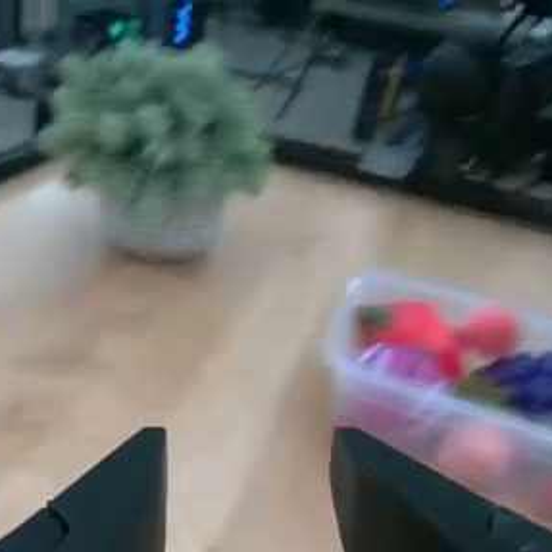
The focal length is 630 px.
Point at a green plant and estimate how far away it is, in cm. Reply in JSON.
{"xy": [156, 131], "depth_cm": 37.5}
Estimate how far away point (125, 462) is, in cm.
8.9
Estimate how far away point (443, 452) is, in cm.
29.0
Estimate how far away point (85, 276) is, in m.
0.425
